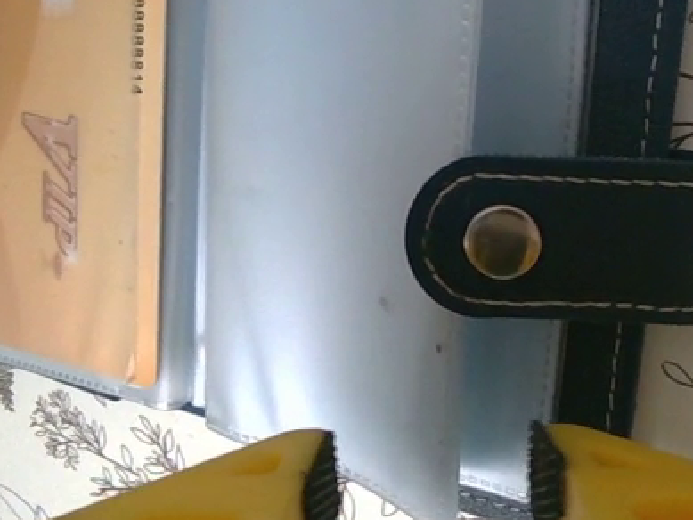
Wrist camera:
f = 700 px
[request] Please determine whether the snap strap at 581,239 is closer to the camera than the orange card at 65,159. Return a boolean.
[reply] True
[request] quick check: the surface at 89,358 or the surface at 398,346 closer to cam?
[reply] surface at 398,346
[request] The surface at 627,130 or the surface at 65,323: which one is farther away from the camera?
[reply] surface at 65,323
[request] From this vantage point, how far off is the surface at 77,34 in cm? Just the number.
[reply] 13.6
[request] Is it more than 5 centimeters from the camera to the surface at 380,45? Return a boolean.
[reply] True
